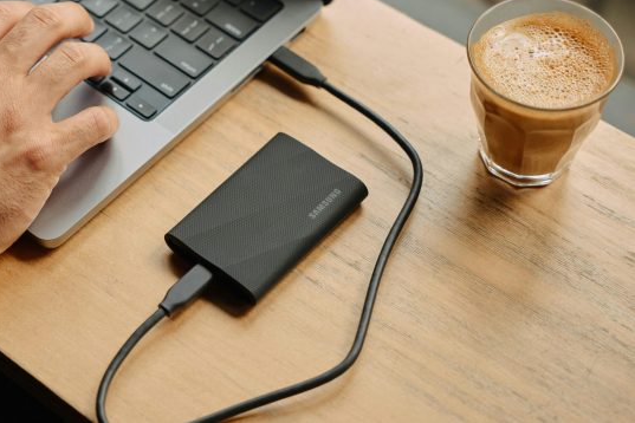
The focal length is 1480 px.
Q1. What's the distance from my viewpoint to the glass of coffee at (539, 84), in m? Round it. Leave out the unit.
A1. 0.75

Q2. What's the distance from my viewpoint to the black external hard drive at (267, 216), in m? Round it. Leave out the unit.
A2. 0.76

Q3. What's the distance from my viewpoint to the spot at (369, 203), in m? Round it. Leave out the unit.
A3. 0.78

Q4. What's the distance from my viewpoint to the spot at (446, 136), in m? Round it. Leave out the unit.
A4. 0.81

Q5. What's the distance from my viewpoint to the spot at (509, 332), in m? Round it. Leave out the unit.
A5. 0.74

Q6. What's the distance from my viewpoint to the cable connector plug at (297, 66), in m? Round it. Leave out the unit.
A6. 0.83

